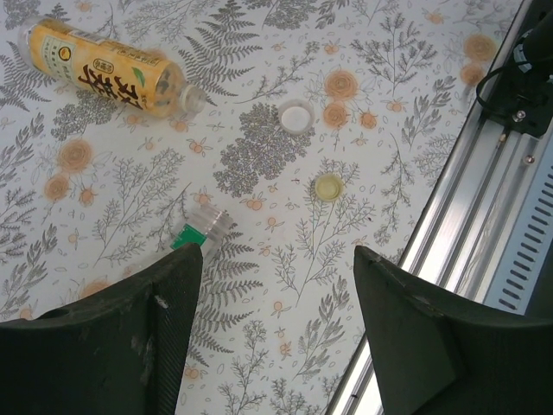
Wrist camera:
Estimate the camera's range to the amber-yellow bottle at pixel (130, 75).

I'd estimate 35.0 centimeters.

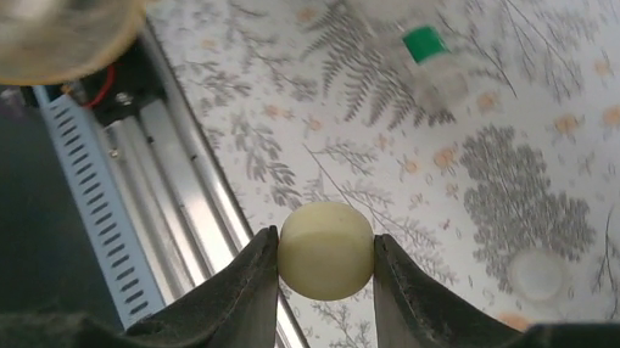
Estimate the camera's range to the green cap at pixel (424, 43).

I'd estimate 35.3 centimeters.

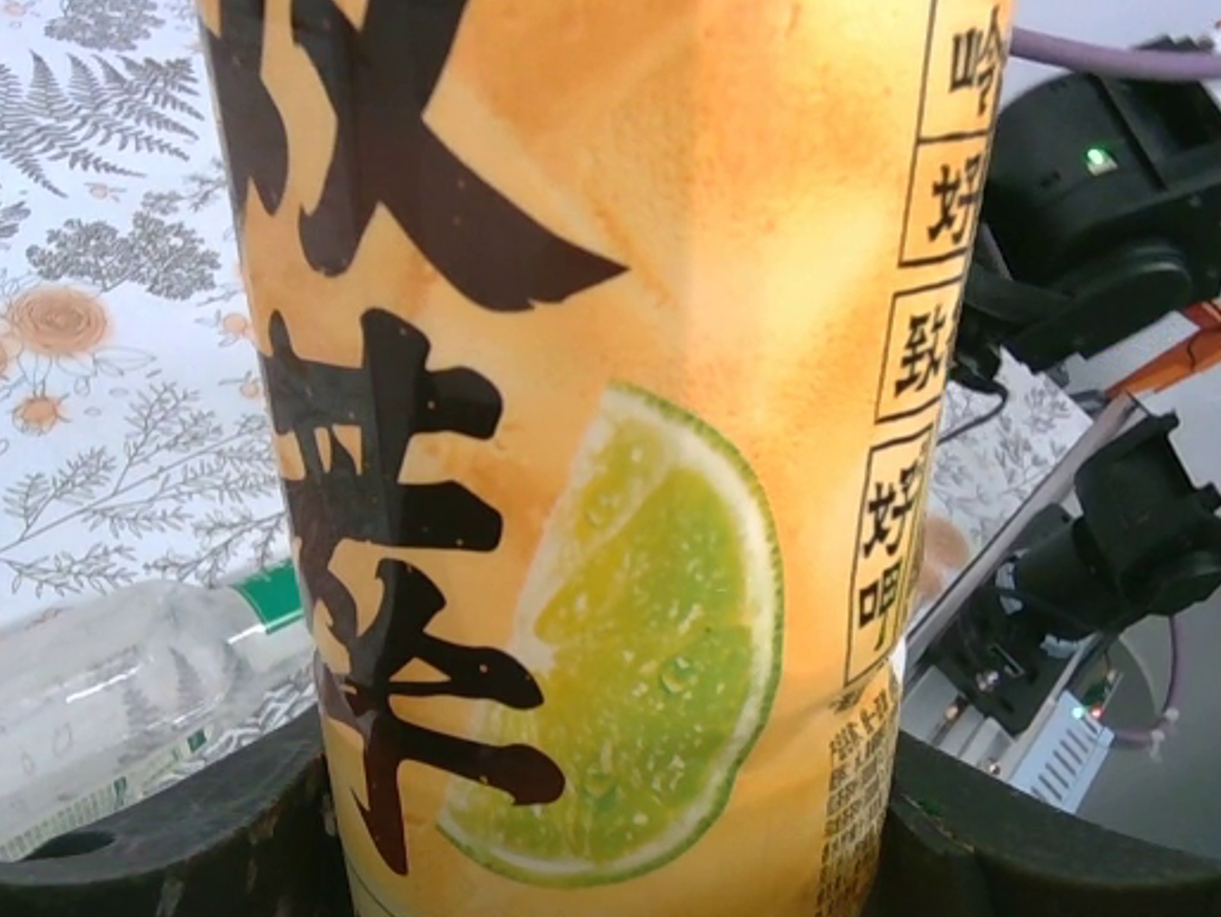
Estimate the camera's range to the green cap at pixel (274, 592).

I'd estimate 34.4 centimeters.

